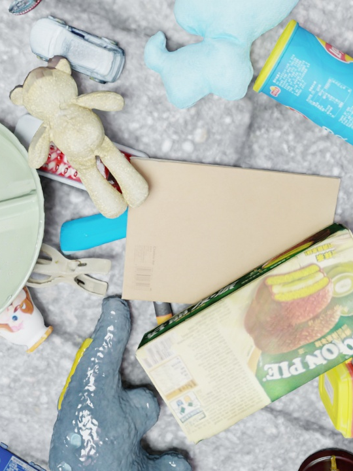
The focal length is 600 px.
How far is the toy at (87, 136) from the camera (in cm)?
55.9
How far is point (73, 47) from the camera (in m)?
0.551
